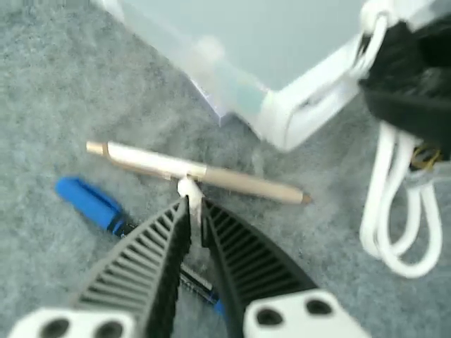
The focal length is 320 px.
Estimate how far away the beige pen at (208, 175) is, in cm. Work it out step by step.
Actual size: about 15.5 cm
Edges: (87, 147), (310, 200)
Size in the image = sqrt((310 - 87)^2 + (200 - 147)^2) = 229 px
Depth = focal length * actual size / size in the image = 320 * 15.5 / 229 = 21.7 cm
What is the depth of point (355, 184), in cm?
21.6
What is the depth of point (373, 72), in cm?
13.1
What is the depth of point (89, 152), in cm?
21.7
